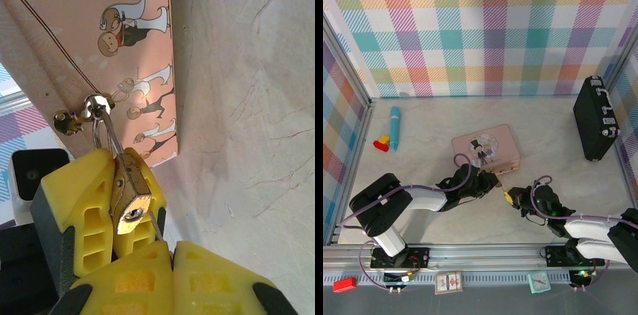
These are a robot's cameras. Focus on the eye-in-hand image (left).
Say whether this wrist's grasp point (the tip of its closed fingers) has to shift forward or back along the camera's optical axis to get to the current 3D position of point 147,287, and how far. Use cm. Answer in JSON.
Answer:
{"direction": "back", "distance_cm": 2.3}

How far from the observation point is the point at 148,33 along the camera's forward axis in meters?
0.139

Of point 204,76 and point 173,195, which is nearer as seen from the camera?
point 204,76

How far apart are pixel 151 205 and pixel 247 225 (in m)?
0.085

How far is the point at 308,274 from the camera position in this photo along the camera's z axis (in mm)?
138

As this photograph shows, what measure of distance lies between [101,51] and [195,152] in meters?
0.118

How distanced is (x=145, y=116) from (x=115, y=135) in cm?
5.2

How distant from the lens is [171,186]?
0.353 meters

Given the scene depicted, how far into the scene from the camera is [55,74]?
0.129 meters

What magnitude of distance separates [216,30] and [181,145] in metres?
0.128

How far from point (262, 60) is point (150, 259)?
0.091 meters

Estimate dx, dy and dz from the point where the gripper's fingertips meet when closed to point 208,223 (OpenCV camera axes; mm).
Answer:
(48, 34, 174)

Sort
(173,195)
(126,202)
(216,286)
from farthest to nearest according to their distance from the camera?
(173,195) → (126,202) → (216,286)

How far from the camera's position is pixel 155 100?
0.579 feet

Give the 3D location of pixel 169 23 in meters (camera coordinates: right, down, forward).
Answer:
(0.007, -0.074, 0.141)

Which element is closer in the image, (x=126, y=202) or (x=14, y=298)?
(x=126, y=202)

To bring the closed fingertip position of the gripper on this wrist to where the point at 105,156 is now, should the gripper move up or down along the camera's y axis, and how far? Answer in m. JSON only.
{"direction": "up", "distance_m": 0.036}

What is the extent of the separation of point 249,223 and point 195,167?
7.3 centimetres

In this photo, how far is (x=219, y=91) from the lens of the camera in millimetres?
149

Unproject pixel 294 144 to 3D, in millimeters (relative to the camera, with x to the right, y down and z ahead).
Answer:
(60, -6, 110)

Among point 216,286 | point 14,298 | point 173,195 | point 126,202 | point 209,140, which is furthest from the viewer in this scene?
point 173,195

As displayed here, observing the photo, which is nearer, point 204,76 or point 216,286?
point 216,286

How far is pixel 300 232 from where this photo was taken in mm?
130

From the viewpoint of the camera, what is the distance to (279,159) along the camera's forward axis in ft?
0.403

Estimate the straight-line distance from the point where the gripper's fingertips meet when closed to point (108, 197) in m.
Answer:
0.043

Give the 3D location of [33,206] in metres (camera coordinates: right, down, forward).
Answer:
(-0.069, 0.027, 0.145)

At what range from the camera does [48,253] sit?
0.127m
